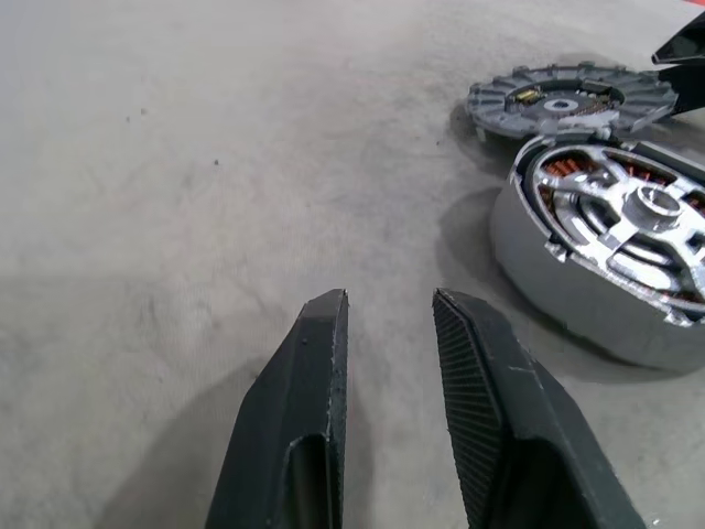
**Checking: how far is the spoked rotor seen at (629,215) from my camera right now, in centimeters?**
13.1 cm

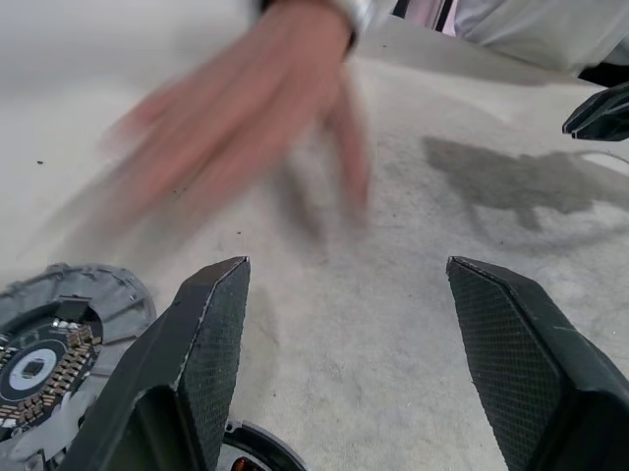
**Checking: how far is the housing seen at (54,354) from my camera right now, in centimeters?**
12.4 cm

